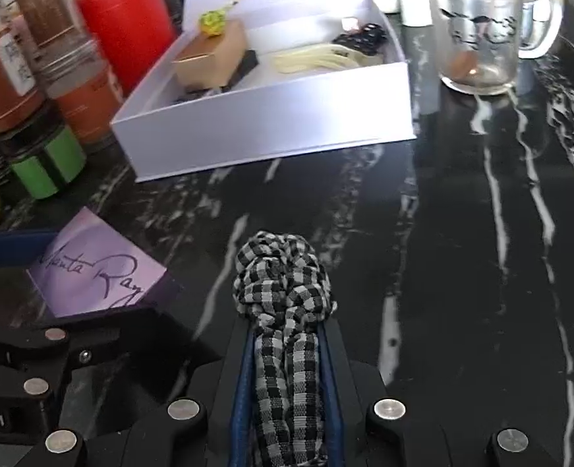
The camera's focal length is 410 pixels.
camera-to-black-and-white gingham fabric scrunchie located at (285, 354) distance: 109 mm
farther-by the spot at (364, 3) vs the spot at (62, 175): 57 mm
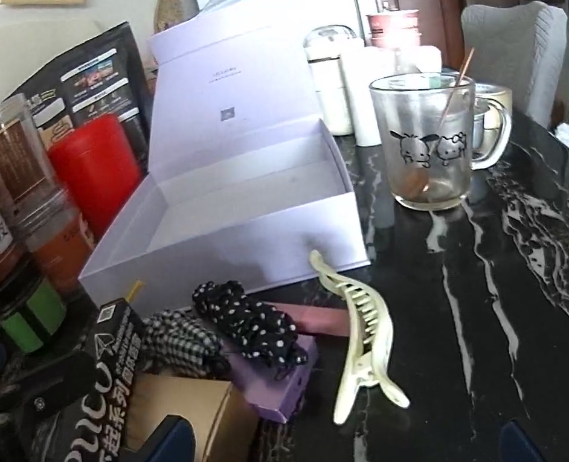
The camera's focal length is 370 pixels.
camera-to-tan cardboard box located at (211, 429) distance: 140 mm
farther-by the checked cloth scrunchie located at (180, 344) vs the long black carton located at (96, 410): 50 mm
